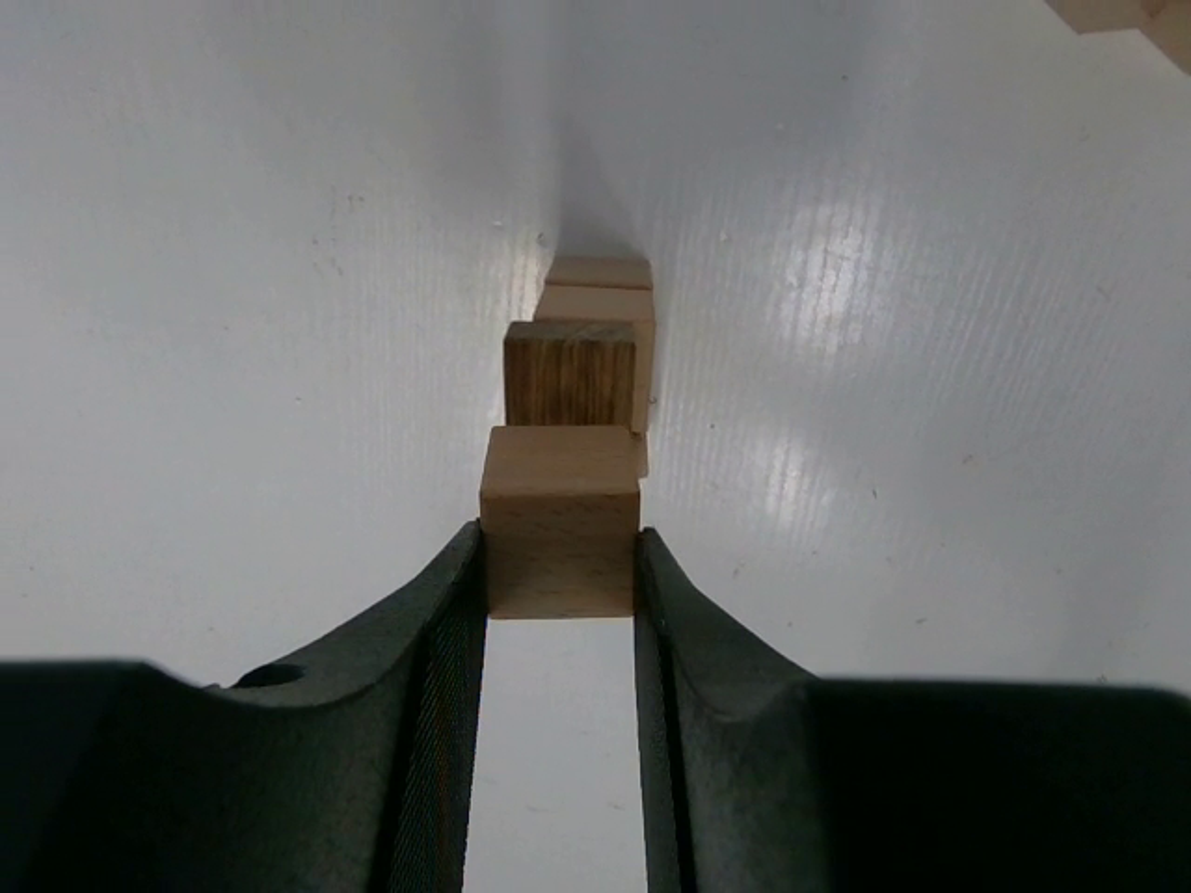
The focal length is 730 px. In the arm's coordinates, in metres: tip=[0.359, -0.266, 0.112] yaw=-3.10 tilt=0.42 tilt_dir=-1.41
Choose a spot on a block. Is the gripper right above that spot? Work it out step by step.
Block: at (561, 493)
Where the gripper would land: (563, 537)
Offset right in the picture ≈ 0.001 m
Offset up in the picture ≈ 0.016 m
Picture right, in the arm's axes = (cos(yaw), sin(yaw)) = (cos(-3.10), sin(-3.10)) = (-0.999, -0.042)
Picture up, in the arm's axes = (-sin(yaw), cos(yaw)) = (0.042, -0.999)
Move = offset right · picture right + offset up · picture up = 0.001 · (-0.999, -0.042) + 0.016 · (0.042, -0.999) = (0.000, -0.016) m
Target = tip + move = (0.359, -0.266) + (0.000, -0.016) = (0.359, -0.282) m
Distance to move = √(0.000² + (-0.016)²) = 0.016 m
Lined up (within 0.02 m)? 0.016 < 0.02, so yes
